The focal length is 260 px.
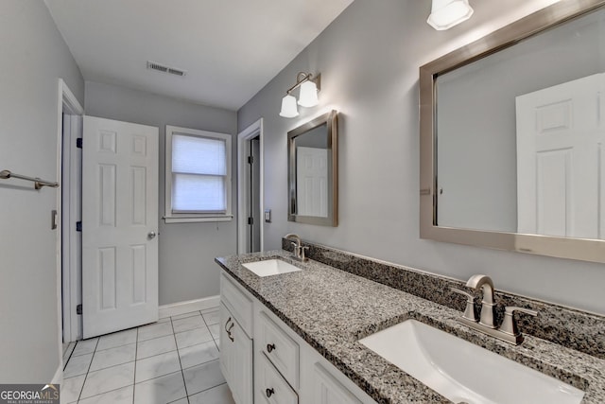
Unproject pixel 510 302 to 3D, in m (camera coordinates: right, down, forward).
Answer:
(0.66, 0.32, 0.81)

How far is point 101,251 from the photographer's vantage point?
238 cm

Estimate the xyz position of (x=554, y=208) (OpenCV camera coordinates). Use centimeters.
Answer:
(74, 2, 75)

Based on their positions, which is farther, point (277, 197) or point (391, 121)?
point (277, 197)

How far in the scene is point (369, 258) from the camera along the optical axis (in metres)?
1.37

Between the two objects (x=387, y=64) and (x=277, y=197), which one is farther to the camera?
(x=277, y=197)

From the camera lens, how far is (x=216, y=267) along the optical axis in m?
3.13

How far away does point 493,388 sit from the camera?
70cm

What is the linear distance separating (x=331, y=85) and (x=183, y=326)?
2.61m

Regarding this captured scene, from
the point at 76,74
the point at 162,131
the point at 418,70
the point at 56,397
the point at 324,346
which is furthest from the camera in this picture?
the point at 162,131

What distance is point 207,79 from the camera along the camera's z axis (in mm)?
2447

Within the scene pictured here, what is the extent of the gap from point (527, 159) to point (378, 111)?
71 centimetres

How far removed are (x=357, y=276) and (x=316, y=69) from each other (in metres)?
1.45

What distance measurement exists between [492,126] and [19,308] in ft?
7.15

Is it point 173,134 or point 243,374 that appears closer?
point 243,374

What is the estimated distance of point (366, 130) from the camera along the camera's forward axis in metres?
1.42

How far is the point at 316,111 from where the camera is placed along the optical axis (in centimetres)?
184

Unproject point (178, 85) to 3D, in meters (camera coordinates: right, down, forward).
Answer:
(-1.24, -1.16, 2.56)

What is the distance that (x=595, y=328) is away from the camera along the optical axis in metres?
0.66

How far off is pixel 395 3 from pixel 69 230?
9.67ft

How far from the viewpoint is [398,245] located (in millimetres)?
1229

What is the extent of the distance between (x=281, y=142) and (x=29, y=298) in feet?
6.10

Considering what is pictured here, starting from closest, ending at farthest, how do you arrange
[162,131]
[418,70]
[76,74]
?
[418,70] → [76,74] → [162,131]
